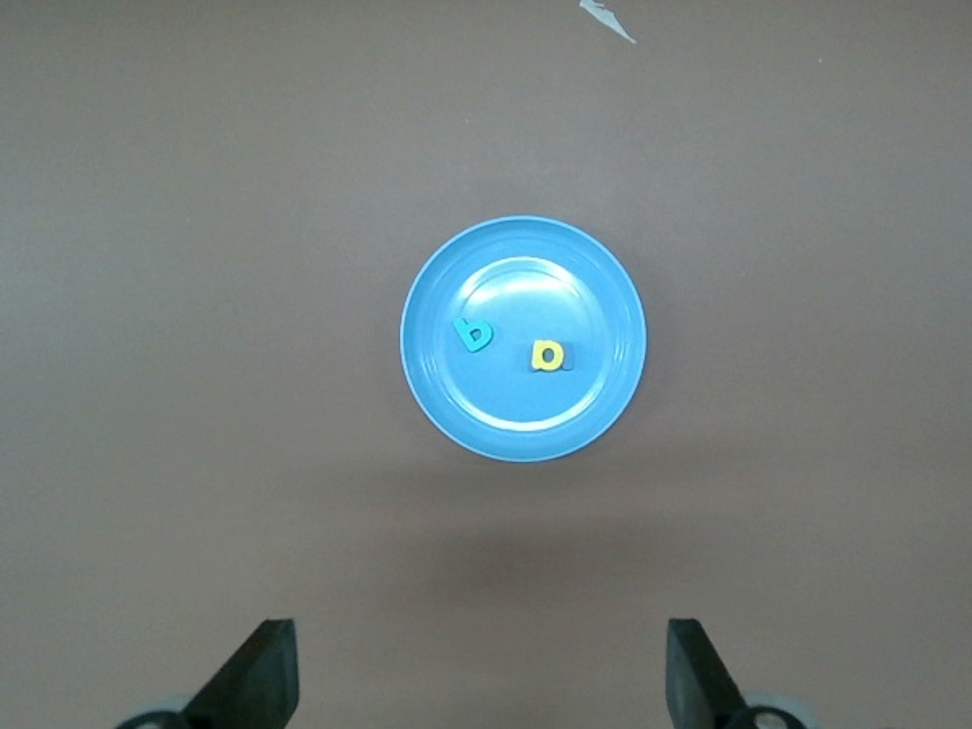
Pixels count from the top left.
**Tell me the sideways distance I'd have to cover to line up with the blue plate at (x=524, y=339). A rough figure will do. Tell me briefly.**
Roughly 1 centimeter right for the blue plate.

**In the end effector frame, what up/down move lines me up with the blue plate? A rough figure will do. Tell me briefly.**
8 centimeters up.

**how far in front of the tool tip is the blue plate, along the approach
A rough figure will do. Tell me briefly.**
37 centimeters in the pointing direction.

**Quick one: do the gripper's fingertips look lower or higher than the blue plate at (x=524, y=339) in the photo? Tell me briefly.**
In the photo, the gripper's fingertips appear lower than the blue plate at (x=524, y=339).

